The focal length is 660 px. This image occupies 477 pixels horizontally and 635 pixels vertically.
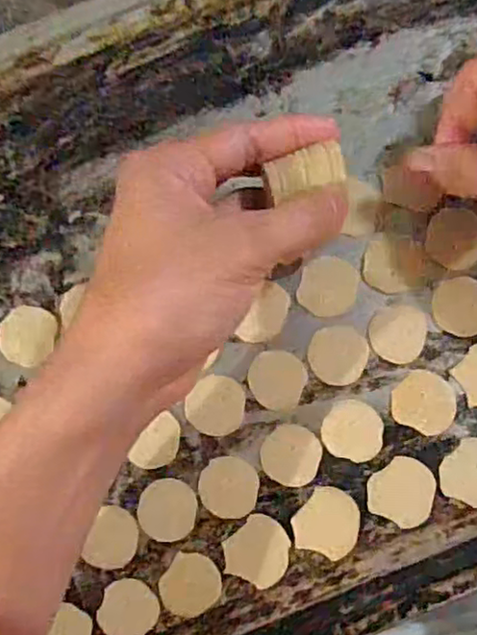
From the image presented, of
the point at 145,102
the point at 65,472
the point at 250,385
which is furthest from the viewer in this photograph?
the point at 145,102

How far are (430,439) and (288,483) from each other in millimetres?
75

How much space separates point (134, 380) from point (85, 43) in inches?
9.50

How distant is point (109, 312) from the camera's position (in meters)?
0.246

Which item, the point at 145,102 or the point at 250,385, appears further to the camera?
the point at 145,102

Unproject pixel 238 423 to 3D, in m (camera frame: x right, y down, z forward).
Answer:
(0.001, 0.056, 0.340)

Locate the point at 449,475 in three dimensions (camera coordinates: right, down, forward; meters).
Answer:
(0.104, 0.078, 0.306)

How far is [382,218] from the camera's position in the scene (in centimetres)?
35.3

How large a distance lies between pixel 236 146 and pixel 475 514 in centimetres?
20.1

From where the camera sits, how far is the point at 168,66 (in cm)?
39.7

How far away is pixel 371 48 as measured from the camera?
383 millimetres

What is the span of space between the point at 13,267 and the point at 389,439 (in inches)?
8.76

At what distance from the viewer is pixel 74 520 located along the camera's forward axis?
260 mm

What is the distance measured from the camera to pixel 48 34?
416mm

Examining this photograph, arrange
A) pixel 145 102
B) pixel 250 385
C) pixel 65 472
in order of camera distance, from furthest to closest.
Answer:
1. pixel 145 102
2. pixel 250 385
3. pixel 65 472

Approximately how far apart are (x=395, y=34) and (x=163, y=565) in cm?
31.3

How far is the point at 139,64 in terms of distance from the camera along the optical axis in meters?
0.400

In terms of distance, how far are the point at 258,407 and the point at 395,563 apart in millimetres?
104

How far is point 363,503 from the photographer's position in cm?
31.2

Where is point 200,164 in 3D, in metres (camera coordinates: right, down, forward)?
(-0.013, -0.059, 0.281)

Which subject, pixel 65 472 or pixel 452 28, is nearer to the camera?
pixel 65 472

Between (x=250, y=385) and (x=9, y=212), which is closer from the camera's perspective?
(x=250, y=385)

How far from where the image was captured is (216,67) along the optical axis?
1.287ft
